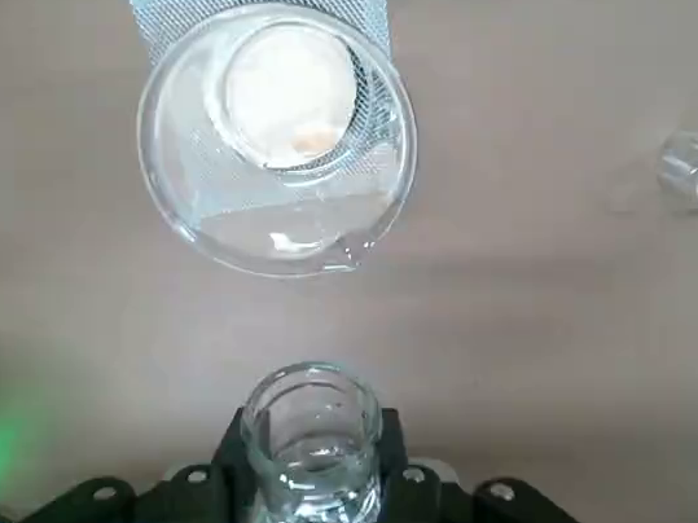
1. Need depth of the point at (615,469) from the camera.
62.5 centimeters
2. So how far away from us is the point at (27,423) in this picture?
53.6 centimeters
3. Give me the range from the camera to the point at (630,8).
37.8 centimeters
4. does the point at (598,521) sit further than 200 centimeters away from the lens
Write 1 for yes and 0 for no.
0
